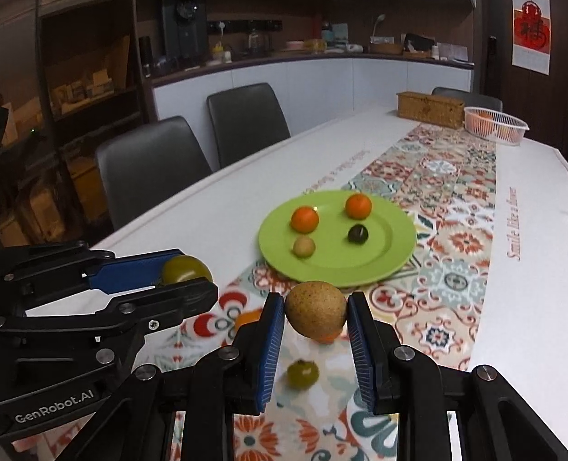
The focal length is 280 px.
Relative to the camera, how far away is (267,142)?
1.23m

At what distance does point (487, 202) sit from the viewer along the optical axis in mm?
432

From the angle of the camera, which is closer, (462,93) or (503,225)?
(503,225)

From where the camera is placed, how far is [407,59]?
1560 millimetres

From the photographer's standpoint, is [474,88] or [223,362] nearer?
[223,362]

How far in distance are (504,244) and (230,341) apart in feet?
1.34

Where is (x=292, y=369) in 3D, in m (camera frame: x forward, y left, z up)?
(0.224, -0.005, -0.121)

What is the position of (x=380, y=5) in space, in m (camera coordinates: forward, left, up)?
(1.608, -0.712, 1.800)

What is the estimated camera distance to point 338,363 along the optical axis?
0.798ft

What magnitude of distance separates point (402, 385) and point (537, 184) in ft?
2.37

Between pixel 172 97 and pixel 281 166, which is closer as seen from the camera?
pixel 281 166

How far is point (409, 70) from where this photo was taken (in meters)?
1.60

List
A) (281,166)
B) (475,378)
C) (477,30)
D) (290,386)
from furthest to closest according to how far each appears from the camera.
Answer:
(477,30) → (281,166) → (290,386) → (475,378)

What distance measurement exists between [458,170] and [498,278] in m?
0.35

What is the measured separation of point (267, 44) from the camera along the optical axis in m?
1.53

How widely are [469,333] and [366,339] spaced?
241mm

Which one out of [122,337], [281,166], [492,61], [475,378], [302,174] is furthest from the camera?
[492,61]

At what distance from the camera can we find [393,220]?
393 millimetres

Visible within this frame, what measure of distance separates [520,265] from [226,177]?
0.60m

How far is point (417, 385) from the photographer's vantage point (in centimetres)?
5.8

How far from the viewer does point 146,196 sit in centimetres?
85.7

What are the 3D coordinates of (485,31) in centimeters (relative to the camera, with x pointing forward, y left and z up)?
(129.9, -147.2, 152.6)

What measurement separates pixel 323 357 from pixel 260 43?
5.953 ft
